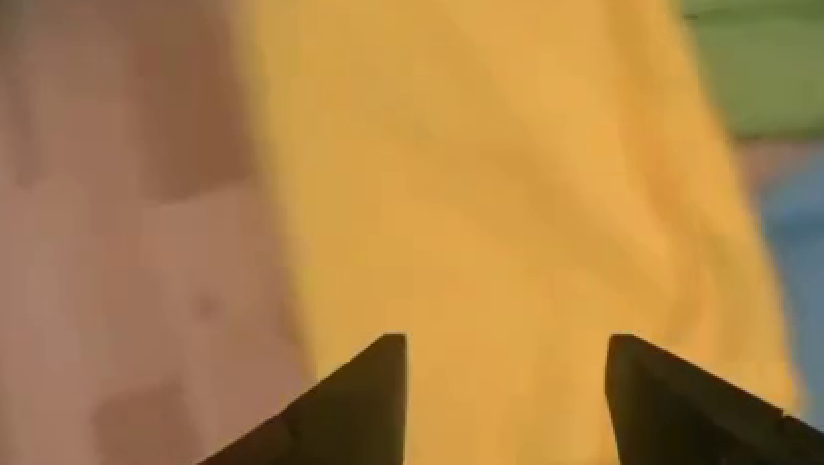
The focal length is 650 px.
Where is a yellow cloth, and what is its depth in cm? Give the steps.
Position in the image: (477, 185)
Edge pixels: (284, 227), (707, 98)
Apparent span = sqrt((707 - 284)^2 + (227 - 98)^2) = 442 px
Actual span: about 19.6 cm
Distance from the camera = focal length * actual span / apparent span = 650 * 19.6 / 442 = 28.8 cm
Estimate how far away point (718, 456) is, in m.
0.07
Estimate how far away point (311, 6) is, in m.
0.30
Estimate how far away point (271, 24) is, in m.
0.30
